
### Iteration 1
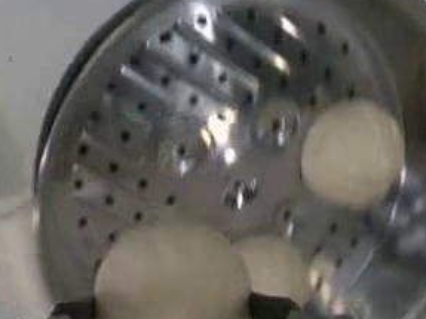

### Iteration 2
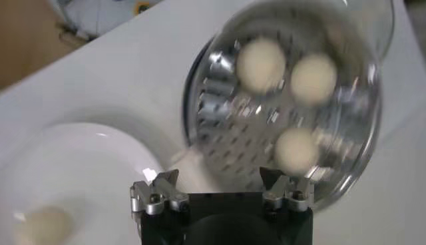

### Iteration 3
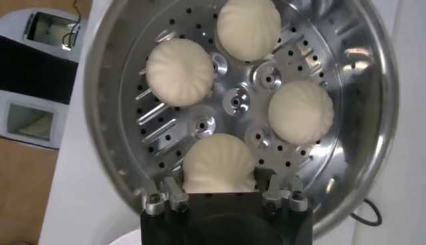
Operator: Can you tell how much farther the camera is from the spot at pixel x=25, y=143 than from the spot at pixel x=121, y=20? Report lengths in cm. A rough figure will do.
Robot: ~72 centimetres
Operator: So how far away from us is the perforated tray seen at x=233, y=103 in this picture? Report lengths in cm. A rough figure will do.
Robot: ~27 centimetres
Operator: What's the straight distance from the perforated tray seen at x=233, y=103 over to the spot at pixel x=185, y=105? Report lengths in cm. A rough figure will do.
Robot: ~6 centimetres
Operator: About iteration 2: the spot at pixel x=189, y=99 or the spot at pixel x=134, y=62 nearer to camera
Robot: The spot at pixel x=189, y=99
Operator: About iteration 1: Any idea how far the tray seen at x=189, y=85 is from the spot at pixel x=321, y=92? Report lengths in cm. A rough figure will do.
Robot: ~10 centimetres
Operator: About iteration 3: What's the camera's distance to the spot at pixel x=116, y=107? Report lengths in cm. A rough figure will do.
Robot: ~24 centimetres
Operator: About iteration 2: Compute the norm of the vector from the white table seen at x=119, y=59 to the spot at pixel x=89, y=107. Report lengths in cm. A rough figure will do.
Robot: ~11 centimetres
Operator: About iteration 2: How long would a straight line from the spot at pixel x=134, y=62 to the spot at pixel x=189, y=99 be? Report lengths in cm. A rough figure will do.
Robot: ~20 centimetres
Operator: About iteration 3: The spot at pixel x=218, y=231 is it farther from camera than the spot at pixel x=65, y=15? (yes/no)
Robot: No
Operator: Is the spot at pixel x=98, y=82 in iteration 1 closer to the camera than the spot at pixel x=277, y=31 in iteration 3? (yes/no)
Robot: No
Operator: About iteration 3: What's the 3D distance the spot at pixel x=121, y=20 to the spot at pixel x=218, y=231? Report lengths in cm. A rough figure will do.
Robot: ~21 centimetres
